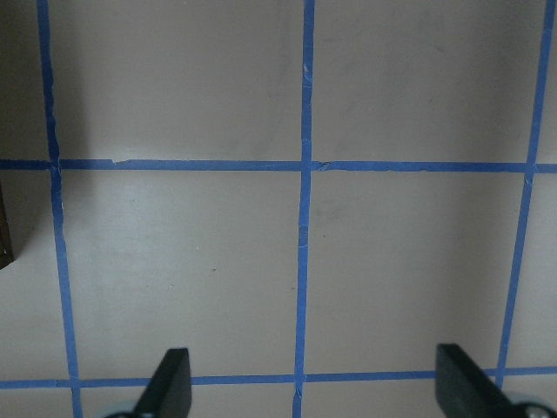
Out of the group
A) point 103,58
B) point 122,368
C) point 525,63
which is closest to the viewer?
point 103,58

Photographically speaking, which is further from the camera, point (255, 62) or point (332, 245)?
point (332, 245)

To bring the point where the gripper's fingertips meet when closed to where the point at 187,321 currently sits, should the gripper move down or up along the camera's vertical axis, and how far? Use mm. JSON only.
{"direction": "down", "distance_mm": 68}

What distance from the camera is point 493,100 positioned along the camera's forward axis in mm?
423

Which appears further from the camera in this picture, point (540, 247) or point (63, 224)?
point (540, 247)

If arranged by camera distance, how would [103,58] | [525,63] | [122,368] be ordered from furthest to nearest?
[122,368]
[525,63]
[103,58]

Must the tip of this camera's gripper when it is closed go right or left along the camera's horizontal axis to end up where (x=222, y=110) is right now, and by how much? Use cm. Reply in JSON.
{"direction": "left", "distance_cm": 7.0}

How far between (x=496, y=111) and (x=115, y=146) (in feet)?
1.301

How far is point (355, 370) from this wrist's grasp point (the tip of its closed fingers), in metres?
0.353

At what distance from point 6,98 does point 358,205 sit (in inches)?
14.49

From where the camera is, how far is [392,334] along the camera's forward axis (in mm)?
471

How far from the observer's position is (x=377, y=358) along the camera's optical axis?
47.6 centimetres

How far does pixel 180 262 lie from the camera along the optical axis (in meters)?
0.437

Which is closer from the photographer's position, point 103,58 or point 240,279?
point 103,58

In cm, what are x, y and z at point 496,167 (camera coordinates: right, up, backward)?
(23.4, 4.5, -43.8)

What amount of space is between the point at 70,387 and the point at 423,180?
0.458m

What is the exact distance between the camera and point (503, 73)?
0.418 meters

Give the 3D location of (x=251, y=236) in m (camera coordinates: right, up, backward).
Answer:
(-0.032, -0.030, -0.437)

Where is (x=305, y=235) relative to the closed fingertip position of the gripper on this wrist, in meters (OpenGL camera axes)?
(0.016, 0.029, -0.281)

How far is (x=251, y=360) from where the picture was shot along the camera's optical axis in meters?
0.467

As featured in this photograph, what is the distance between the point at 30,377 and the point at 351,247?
38.8cm

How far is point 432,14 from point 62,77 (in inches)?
14.51

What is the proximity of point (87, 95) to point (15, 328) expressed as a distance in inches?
10.46

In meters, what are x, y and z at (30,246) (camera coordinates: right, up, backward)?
(-0.262, -0.040, -0.422)

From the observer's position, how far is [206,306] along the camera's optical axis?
0.449 m

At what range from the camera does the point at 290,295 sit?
0.454 meters

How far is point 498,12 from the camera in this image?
406 millimetres
